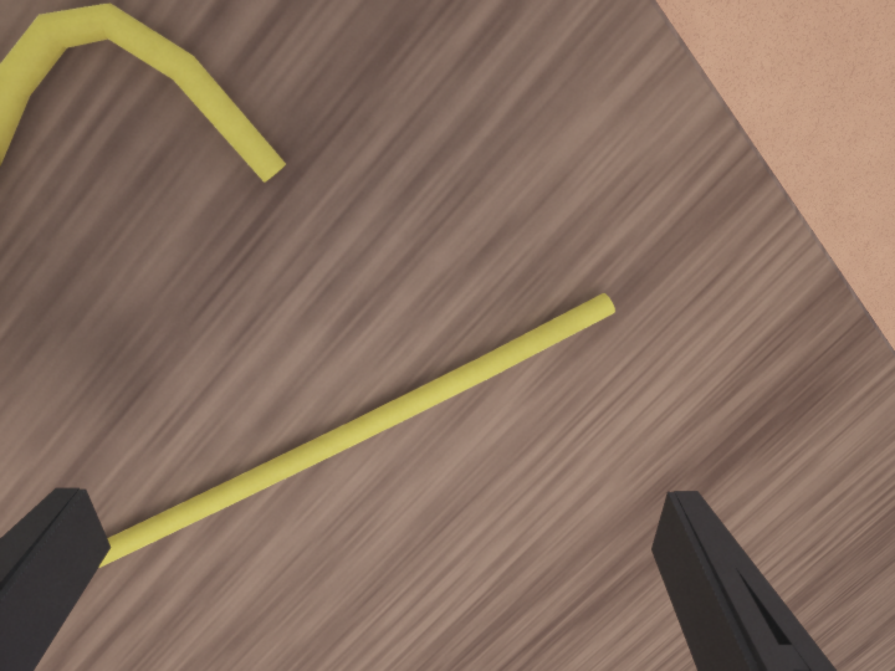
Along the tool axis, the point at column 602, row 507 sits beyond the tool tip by 4 centimeters.
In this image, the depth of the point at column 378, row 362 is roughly 12 centimeters.
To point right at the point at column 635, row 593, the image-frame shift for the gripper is down.
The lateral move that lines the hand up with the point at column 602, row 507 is 5 centimeters to the right.
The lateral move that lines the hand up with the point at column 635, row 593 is 7 centimeters to the right.
